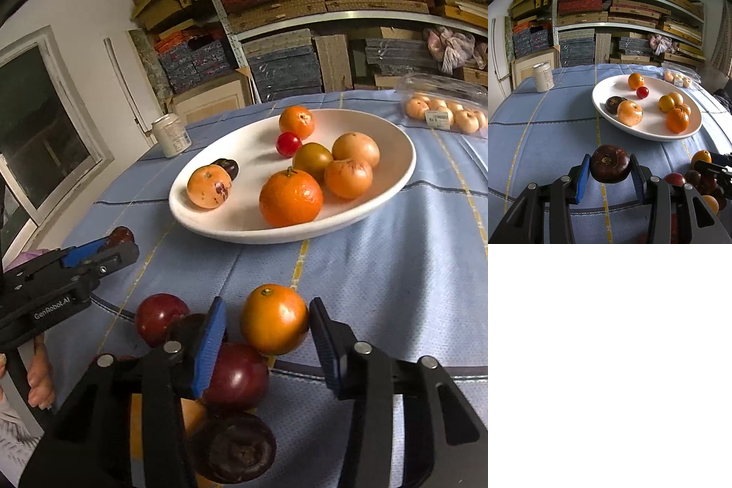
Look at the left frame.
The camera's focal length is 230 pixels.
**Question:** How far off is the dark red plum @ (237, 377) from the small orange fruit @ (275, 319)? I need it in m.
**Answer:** 0.033 m.

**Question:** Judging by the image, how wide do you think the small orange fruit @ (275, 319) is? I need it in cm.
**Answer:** 3.4 cm.

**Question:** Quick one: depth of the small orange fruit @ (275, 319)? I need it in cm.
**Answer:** 9.9 cm.

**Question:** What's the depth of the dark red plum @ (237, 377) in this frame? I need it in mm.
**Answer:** 91 mm.

